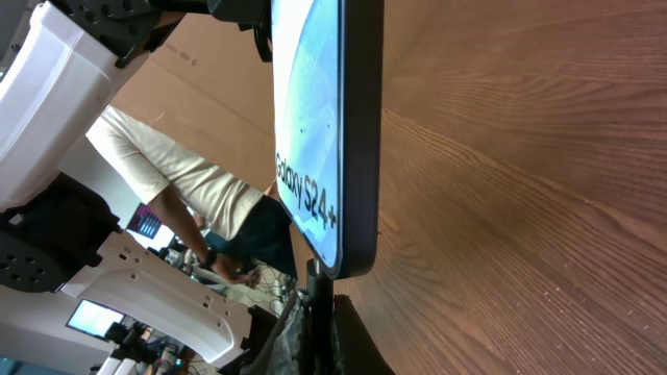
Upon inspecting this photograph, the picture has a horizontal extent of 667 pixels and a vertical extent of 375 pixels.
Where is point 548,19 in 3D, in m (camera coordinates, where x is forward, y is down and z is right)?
(0.502, -0.250, 0.327)

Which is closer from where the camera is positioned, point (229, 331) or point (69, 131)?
point (69, 131)

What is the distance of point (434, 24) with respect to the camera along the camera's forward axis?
2.835ft

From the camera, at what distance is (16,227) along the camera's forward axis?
0.320m

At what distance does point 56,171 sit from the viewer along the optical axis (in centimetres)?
33.8

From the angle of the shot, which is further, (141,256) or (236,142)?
(236,142)

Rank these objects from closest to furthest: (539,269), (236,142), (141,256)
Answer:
(539,269), (141,256), (236,142)

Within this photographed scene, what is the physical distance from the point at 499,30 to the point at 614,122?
0.335 metres

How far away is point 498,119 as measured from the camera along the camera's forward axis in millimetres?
479

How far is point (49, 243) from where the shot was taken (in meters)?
0.333

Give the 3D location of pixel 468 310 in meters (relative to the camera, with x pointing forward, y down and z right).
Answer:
(0.363, 0.135, 0.149)

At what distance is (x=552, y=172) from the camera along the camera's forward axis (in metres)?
0.365

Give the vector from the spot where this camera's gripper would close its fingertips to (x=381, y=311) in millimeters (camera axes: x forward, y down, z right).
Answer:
(380, 142, 72)

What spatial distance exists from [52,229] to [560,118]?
56.7 cm

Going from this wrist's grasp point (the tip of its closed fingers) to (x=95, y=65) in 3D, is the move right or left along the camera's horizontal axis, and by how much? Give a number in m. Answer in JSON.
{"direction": "left", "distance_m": 0.181}

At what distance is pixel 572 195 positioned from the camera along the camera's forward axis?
33.3cm

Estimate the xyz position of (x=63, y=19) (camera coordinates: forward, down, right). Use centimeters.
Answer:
(24.6, -12.3, -19.7)

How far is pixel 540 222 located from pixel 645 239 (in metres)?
0.087

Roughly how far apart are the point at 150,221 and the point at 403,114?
2398mm

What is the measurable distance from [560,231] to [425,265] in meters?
0.170

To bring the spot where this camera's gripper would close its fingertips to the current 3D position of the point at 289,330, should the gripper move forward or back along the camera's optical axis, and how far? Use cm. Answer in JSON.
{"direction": "back", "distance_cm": 2.5}

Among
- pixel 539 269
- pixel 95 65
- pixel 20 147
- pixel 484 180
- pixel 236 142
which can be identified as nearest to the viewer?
pixel 95 65

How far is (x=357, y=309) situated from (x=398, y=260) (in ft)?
0.335

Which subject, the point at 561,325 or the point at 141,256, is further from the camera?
the point at 141,256

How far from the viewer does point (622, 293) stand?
0.855 feet

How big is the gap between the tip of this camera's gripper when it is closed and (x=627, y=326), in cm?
27.7

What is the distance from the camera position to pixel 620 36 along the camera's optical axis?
0.382 metres
